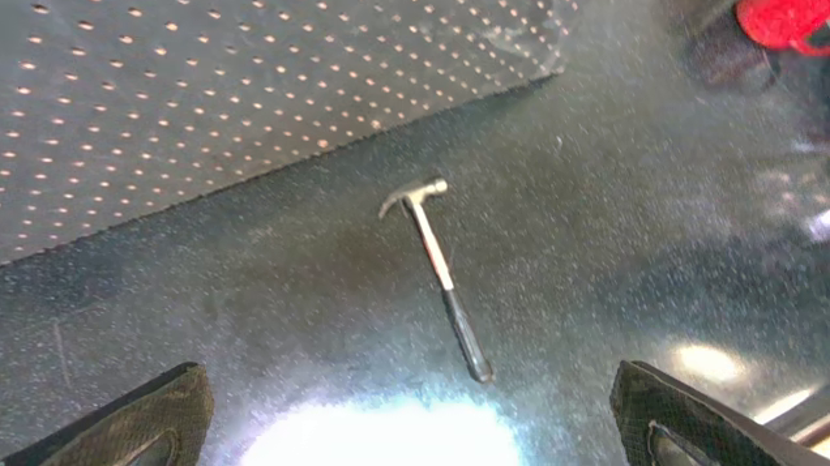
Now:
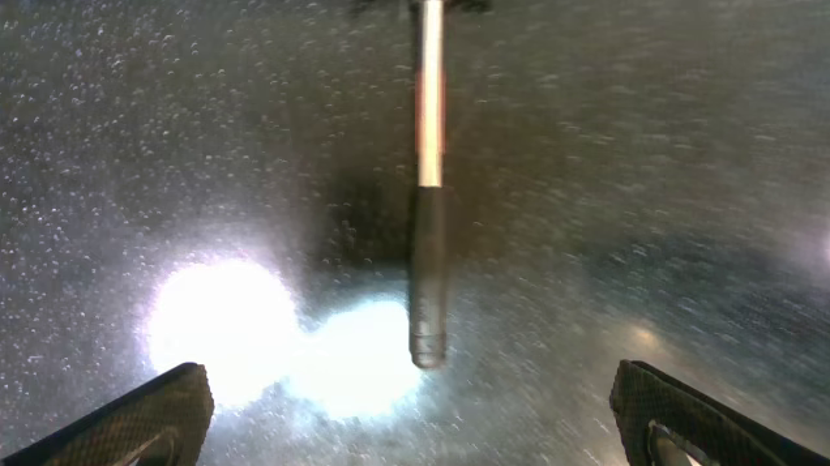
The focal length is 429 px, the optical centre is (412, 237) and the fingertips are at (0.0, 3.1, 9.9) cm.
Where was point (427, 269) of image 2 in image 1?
[463, 328]
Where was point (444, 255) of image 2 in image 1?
[469, 318]
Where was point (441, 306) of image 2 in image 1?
[479, 344]
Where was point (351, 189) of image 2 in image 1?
[411, 305]
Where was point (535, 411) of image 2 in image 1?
[557, 389]
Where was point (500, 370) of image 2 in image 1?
[525, 371]
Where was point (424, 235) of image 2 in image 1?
[455, 313]
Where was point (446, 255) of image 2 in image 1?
[471, 318]
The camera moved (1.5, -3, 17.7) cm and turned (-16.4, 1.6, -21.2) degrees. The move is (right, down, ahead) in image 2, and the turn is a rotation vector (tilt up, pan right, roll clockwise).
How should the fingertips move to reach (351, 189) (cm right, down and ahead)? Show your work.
Match in image 1: (411, 305)
Lens distortion: small
With the camera's turn undone = (411, 305) rotated by (16.4, -1.6, 21.2) degrees = (397, 177)
Disparity in x = 397 - 351 = 46 px
Pixels from centre = 397 - 412 = -15 px
Depth = (focal length · move right - pixels from centre · move ahead) / disparity = (429 · 1.5 - (-15) · 17.7) / 46 = (643.5 - (-265.5)) / 46 = 909 / 46 = 19.8 cm
Right of the camera = (x - centre x) · depth / focal length = (351 - 412) · 19.8 / 429 = -2.8 cm
Down from the camera = (y - centre y) · depth / focal length = (189 - 237) · 19.8 / 429 = -2.2 cm
From the fingertips = (right, down, depth) - fingertips = (-2.8, -2.2, 19.8) - (0.0, 3.1, 9.9) = (-2.8, -5.3, 9.9) cm
Would the fingertips close on that exact spot? no
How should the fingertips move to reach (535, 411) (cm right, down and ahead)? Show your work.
Match in image 1: (557, 389)
Lens distortion: small
With the camera's turn undone = (557, 389) rotated by (16.4, -1.6, 21.2) degrees = (496, 298)
Disparity in y = 298 - 411 = -113 px
Pixels from centre = 298 - 237 = 61 px
Depth = (focal length · move down - pixels from centre · move ahead) / disparity = (429 · (-3) - 61 · 17.7) / (-113) = (-1287 - 1079.7) / (-113) = -2366.7 / (-113) = 20.9 cm
Right of the camera = (x - centre x) · depth / focal length = (535 - 412) · 20.9 / 429 = 6.0 cm
Down from the camera = (y - centre y) · depth / focal length = (411 - 237) · 20.9 / 429 = 8.5 cm
From the fingertips = (right, down, depth) - fingertips = (6.0, 8.5, 20.9) - (0.0, 3.1, 9.9) = (6.0, 5.4, 11.0) cm
Would the fingertips close on that exact spot? no
